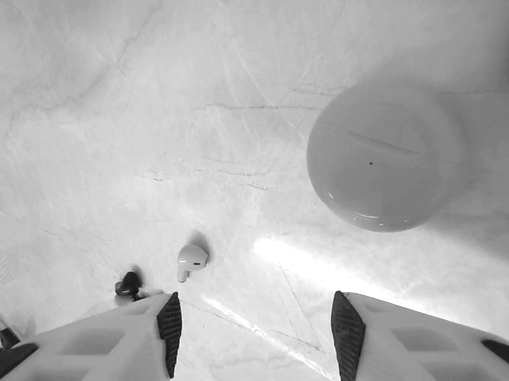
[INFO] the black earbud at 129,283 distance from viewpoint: 22.1 centimeters
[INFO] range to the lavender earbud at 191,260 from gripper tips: 8.8 centimeters
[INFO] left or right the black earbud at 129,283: left
